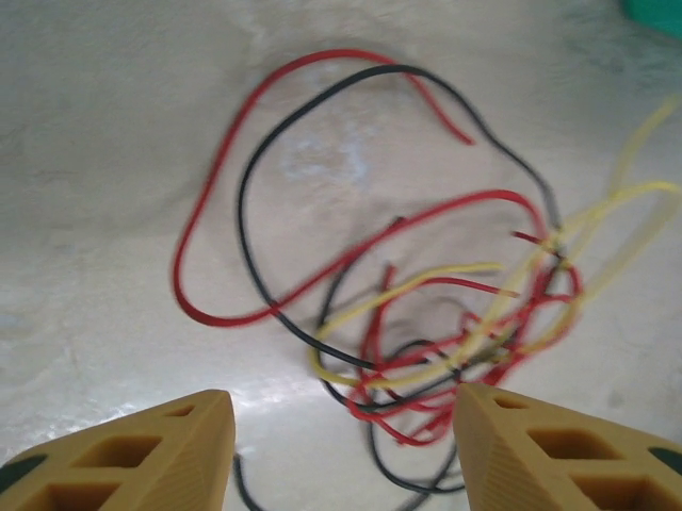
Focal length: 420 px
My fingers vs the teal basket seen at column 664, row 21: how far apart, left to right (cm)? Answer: right 20.5
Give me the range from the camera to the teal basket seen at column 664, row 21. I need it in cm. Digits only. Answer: 26.2
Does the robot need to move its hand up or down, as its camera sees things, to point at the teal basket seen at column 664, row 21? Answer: up
